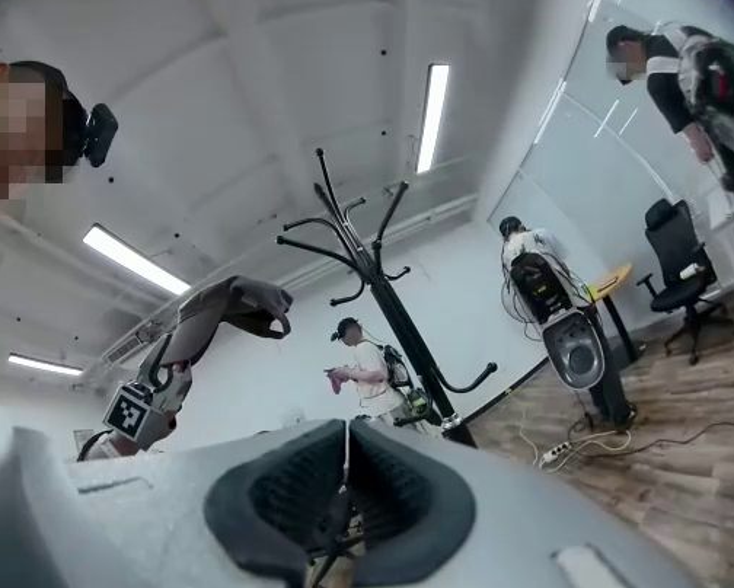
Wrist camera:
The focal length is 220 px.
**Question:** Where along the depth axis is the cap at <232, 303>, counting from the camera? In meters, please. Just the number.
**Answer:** 0.35

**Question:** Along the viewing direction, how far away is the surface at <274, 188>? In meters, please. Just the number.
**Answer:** 2.71

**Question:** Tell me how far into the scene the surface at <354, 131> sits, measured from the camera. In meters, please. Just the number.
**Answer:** 2.58

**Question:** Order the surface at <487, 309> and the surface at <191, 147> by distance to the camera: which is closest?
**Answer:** surface at <191, 147>

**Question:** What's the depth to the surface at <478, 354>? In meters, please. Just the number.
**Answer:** 2.87

